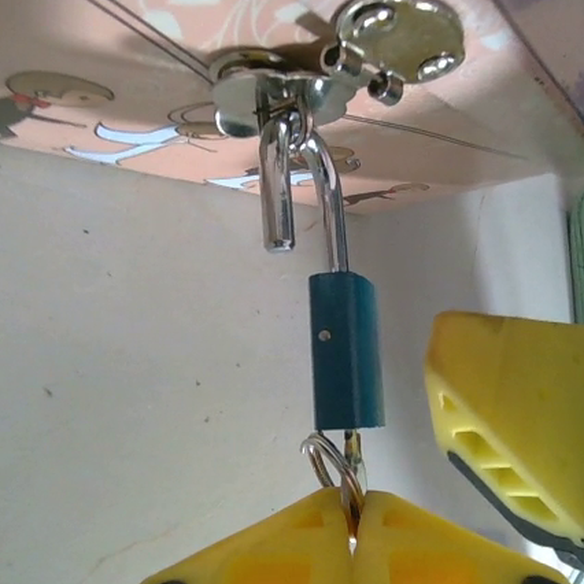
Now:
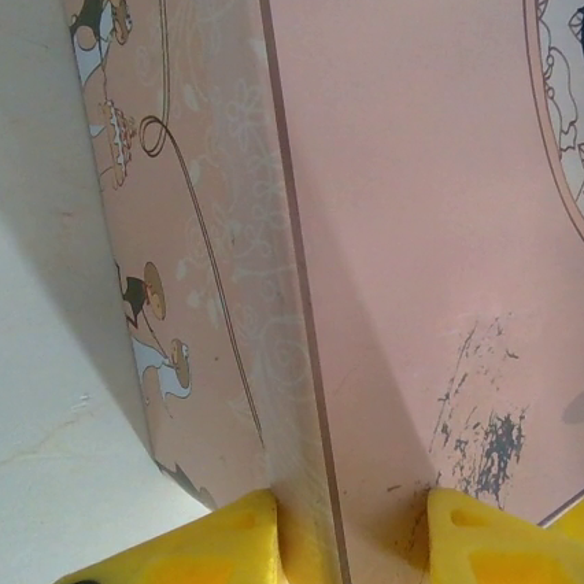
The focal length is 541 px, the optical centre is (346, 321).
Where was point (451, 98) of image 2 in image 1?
out of view
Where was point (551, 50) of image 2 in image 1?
out of view
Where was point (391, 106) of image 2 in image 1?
out of view
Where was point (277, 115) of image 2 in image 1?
out of view
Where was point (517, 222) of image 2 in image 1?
out of view
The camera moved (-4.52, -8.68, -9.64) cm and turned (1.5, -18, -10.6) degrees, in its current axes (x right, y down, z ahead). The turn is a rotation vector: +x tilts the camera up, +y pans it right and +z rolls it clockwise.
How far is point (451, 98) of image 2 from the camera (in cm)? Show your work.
In image 1: out of view, so can't triangulate
Depth ≈ 9.2 cm
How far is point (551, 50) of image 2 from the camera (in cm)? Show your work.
In image 1: out of view, so can't triangulate
Depth ≈ 11.0 cm
